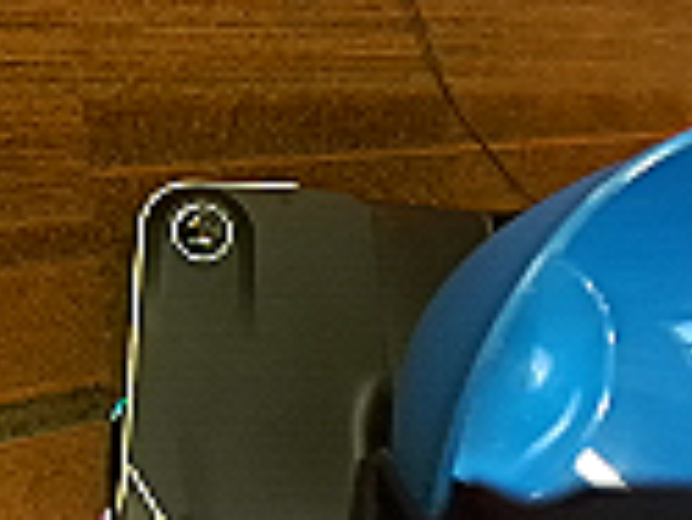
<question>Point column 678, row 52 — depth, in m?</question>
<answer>Maybe 1.179 meters.</answer>
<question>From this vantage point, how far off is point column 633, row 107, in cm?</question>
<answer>Maybe 110.0 centimeters.</answer>
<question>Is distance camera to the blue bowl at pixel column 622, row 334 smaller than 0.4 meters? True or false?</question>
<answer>True.</answer>
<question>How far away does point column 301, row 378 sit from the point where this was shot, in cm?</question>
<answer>Estimated at 46.7 centimeters.</answer>
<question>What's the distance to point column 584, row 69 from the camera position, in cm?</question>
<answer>Somewhere near 107.0 centimeters.</answer>
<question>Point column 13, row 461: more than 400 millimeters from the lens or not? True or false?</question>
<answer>True.</answer>
